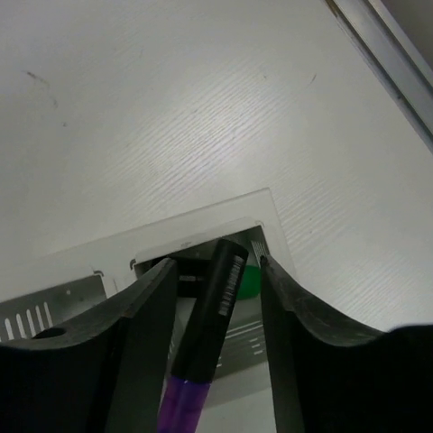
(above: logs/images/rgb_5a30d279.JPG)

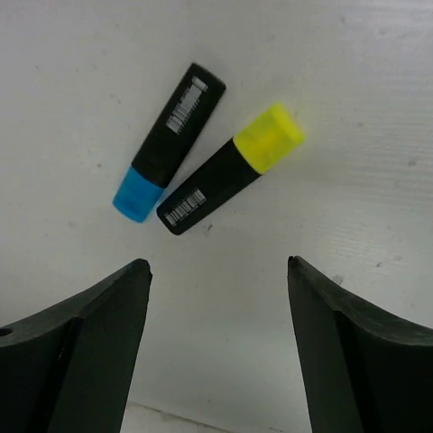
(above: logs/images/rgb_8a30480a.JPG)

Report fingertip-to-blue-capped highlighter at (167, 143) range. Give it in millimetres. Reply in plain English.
Something like 94 mm.
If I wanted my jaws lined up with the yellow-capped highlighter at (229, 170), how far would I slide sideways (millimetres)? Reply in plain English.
Should be 5 mm to the right.
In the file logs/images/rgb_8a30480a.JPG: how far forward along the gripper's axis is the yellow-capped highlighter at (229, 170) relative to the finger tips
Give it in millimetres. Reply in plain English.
72 mm forward.
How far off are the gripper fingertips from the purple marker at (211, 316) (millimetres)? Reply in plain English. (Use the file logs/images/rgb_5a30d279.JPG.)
Around 40 mm to the purple marker at (211, 316).
